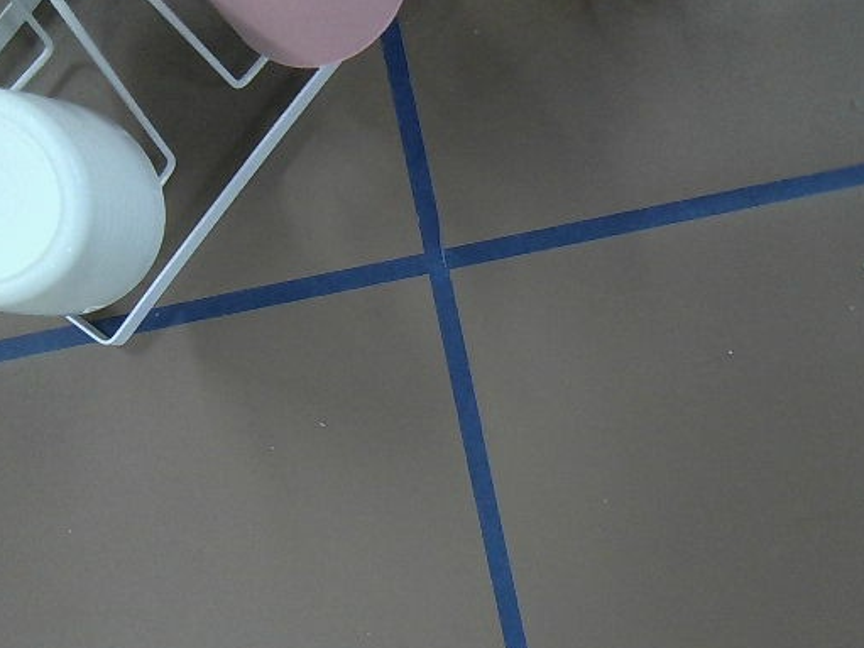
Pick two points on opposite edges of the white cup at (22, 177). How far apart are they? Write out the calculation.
True size ≈ 5.6 cm
Opposite edges: (6, 309), (33, 95)
Size in pixels = √((33 − 6)² + (309 − 95)²) = 216 px
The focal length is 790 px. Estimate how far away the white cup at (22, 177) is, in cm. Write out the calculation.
Distance = focal length × true size ÷ size in pixels = 790 × 5.6 ÷ 216 = 20.5 cm
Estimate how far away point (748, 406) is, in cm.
36.4
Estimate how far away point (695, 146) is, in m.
0.361
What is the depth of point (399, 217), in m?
0.360
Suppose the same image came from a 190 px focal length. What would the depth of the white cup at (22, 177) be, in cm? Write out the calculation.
Distance = focal length × true size ÷ size in pixels = 190 × 5.6 ÷ 216 = 4.9 cm
